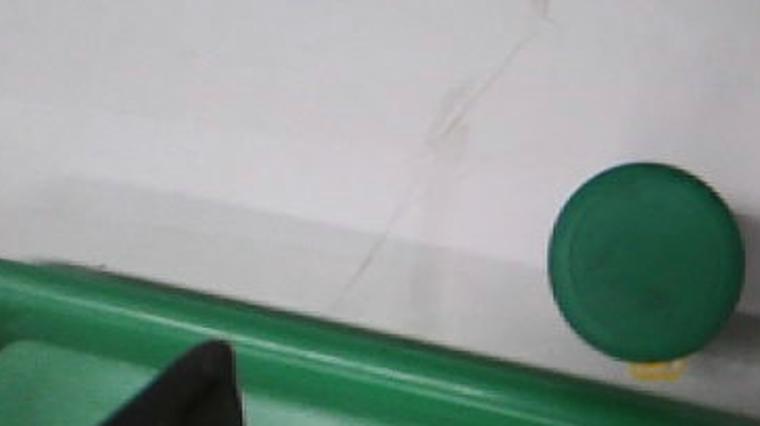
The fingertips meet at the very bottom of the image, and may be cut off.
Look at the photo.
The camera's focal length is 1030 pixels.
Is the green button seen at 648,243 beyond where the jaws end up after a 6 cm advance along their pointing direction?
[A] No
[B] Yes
B

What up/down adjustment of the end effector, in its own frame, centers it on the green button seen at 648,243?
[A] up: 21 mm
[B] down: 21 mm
B

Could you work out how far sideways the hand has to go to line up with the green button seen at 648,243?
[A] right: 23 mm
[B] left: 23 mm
A

